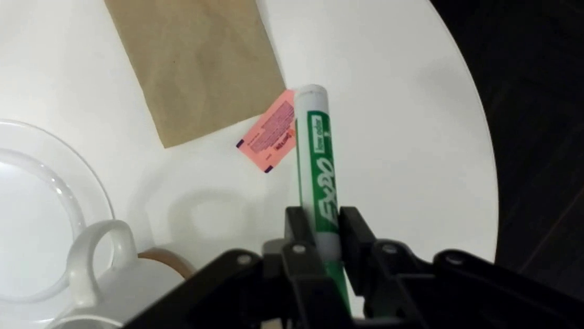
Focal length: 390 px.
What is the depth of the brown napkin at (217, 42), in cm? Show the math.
Actual size ≈ 10.4 cm
Edges: (136, 74), (263, 25)
Size in the image = √((263 - 136)² + (74 - 25)²) = 136 px
Distance = focal length × actual size / size in the image = 390 × 10.4 / 136 = 29.8 cm
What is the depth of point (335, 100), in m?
0.297
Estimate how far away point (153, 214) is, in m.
0.328
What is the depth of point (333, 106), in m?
0.298
